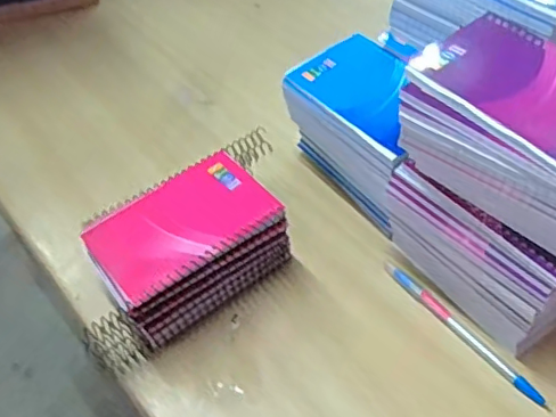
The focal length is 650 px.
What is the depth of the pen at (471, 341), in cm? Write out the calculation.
Edge pixels: (385, 263), (546, 406)
Physical size across the view: about 15.4 cm
Size in the image = sqrt((546 - 385)^2 + (406 - 263)^2) = 215 px
Depth = focal length * physical size / size in the image = 650 * 15.4 / 215 = 46.6 cm
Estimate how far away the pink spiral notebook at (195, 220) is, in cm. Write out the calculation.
Edge pixels: (103, 276), (259, 182)
Physical size across the view: about 13.6 cm
Size in the image = sqrt((259 - 103)^2 + (276 - 182)^2) = 182 px
Depth = focal length * physical size / size in the image = 650 * 13.6 / 182 = 48.6 cm
